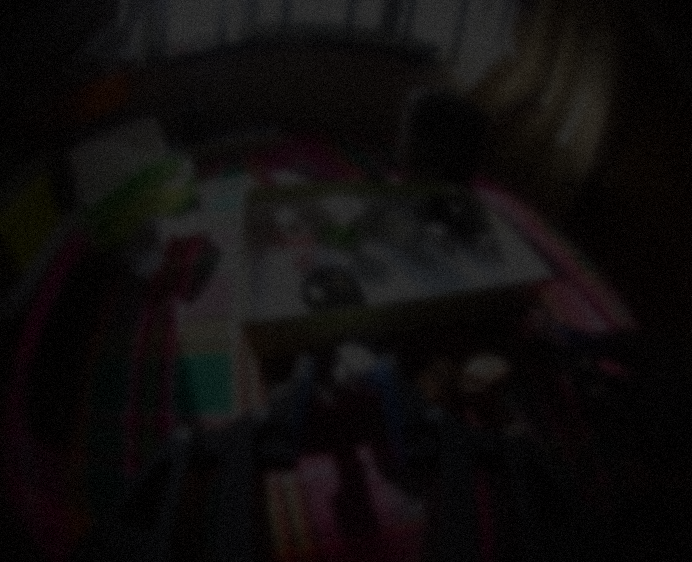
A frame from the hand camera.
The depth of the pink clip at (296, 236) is 19 centimetres.
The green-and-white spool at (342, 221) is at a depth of 21 centimetres.
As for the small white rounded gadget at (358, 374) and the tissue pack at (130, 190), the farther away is the tissue pack.
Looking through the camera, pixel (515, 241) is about 22 centimetres away.
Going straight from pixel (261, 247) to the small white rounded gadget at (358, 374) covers 15 centimetres.
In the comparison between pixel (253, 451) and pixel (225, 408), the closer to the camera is pixel (253, 451).
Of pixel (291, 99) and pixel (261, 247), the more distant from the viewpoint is pixel (291, 99).
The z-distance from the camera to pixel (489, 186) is 40 centimetres.
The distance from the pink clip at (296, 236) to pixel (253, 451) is 16 centimetres.
